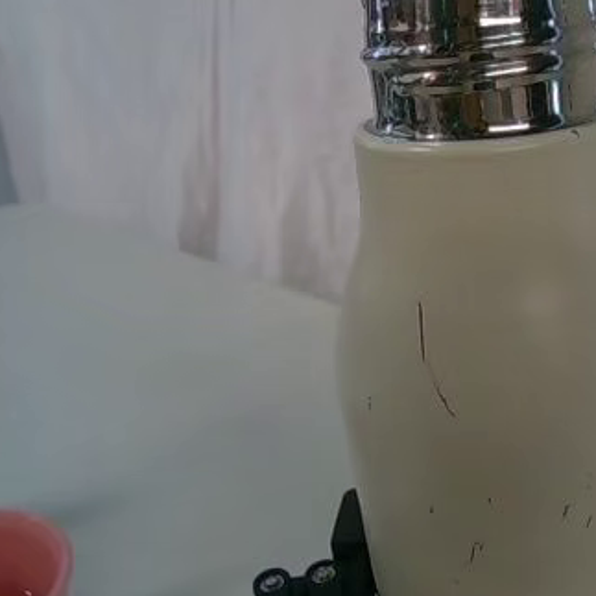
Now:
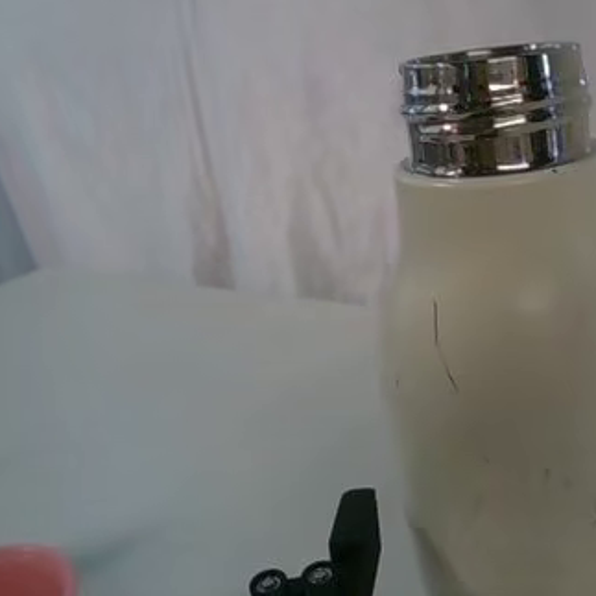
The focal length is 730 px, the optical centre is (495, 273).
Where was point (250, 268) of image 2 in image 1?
[236, 242]
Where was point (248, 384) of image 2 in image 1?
[225, 365]
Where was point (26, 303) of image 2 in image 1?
[7, 236]
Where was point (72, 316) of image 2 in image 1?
[53, 259]
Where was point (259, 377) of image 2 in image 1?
[236, 359]
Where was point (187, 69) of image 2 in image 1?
[213, 38]
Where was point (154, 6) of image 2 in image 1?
out of view
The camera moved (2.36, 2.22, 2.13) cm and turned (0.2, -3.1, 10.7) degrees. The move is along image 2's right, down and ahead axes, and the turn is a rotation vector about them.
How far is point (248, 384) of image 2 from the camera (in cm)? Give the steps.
Same point in image 1: (225, 365)
Lens distortion: small
With the camera's turn undone = (225, 365) rotated by (-0.2, 3.1, -10.7) degrees = (290, 410)
Parallax in x = 290 - 248 = 42 px
Pixels from centre = 290 - 495 = -205 px
Depth = (focal length * move right - pixels from centre * move ahead) / parallax = (730 * 2.36 - (-205) * 2.13) / 42 = (1722.8 - (-436.65)) / 42 = 2159.45 / 42 = 51.4 cm
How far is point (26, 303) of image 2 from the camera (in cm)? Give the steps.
Same point in image 1: (7, 236)
Lens distortion: too large to triangulate
Depth by eye ~ 70.4 cm
